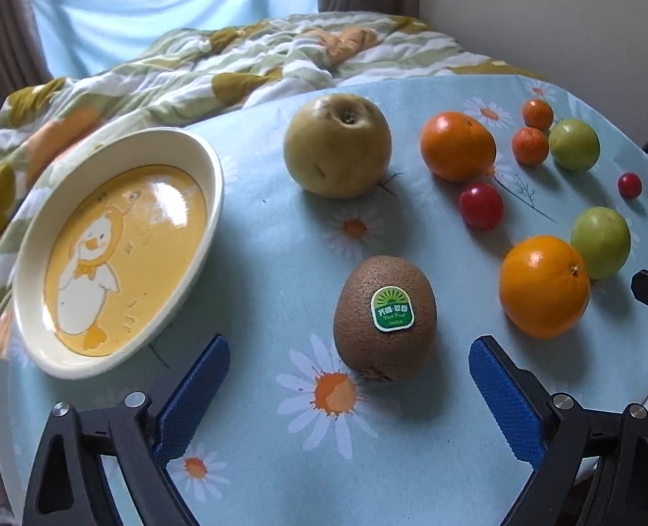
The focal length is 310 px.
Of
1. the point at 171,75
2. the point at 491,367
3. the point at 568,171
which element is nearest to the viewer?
the point at 491,367

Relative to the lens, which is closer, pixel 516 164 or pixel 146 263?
pixel 146 263

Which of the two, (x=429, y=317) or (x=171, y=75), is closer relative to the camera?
(x=429, y=317)

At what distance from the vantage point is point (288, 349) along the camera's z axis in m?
0.159

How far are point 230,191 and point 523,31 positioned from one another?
40.18 inches

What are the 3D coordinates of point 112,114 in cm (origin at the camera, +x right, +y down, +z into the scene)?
(-57.1, -37.9, 59.5)

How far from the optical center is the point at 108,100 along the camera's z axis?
573 mm

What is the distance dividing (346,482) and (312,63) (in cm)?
72.1

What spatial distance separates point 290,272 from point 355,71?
2.297 ft

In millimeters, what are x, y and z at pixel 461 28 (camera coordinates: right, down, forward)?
(506, -898, 821)

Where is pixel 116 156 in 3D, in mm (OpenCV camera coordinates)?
(-185, -90, 211)

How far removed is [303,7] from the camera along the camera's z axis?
1074 mm

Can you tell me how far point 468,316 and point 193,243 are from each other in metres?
0.174

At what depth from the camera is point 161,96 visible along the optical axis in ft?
1.957

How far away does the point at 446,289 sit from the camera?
0.171 metres

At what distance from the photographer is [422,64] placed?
2.162ft

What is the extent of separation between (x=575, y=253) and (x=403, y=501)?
0.160 meters

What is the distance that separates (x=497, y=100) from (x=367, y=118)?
0.755 ft

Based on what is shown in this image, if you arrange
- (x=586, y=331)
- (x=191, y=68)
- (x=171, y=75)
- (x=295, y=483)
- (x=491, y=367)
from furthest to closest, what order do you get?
(x=191, y=68) → (x=171, y=75) → (x=586, y=331) → (x=295, y=483) → (x=491, y=367)

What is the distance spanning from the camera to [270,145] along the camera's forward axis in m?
0.239

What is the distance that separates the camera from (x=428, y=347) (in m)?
0.130

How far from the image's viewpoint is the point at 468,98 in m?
0.277

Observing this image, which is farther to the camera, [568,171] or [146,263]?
[568,171]
